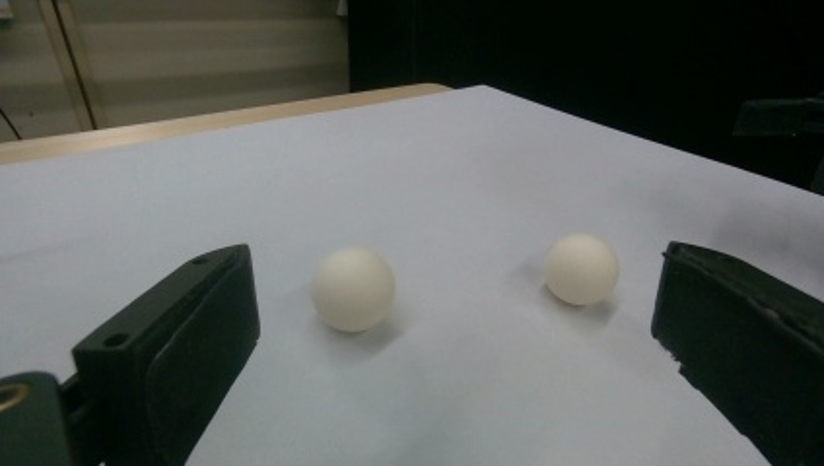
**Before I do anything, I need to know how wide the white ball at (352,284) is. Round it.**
4 centimetres.

